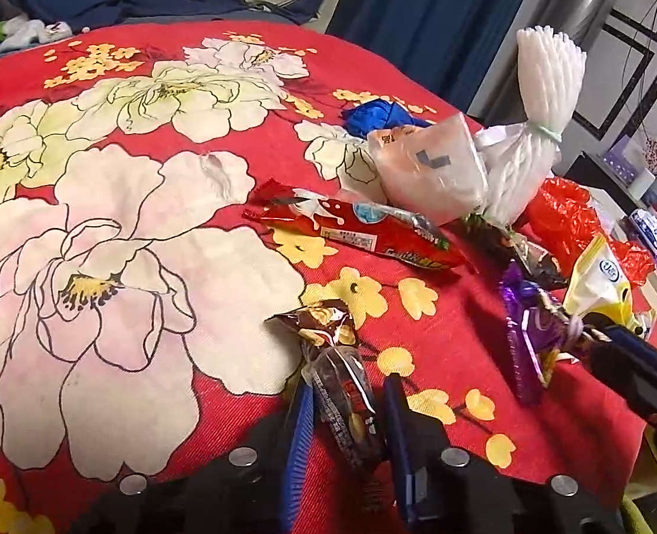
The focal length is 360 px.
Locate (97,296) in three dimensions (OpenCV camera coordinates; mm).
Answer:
(-89, 9, 118)

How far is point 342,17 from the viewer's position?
4.929 feet

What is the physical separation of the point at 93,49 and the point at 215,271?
347mm

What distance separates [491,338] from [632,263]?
174 millimetres

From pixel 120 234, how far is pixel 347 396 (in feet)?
0.384

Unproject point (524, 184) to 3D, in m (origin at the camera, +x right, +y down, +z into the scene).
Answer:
(0.118, -0.053, 0.194)

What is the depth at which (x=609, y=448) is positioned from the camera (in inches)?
5.18

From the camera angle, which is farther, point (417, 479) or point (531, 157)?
point (531, 157)

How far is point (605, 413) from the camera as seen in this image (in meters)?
0.147

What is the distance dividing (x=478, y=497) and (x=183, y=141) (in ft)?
0.689

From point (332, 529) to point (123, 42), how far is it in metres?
0.465

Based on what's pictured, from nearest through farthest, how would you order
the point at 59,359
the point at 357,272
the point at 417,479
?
the point at 417,479 → the point at 59,359 → the point at 357,272

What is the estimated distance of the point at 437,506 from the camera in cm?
6.0

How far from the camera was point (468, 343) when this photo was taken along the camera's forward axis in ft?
0.495

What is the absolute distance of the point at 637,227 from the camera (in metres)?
0.850

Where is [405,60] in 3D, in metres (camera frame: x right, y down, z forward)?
(0.416, -1.185, 1.781)

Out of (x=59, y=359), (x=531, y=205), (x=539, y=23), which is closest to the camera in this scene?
(x=59, y=359)

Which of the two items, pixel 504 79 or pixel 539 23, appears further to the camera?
pixel 504 79

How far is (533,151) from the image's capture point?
0.604 ft

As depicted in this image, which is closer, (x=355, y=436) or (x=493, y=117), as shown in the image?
(x=355, y=436)

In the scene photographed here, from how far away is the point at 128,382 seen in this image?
101 millimetres

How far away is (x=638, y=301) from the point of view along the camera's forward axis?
26.5 cm

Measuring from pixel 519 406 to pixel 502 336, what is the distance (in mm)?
38
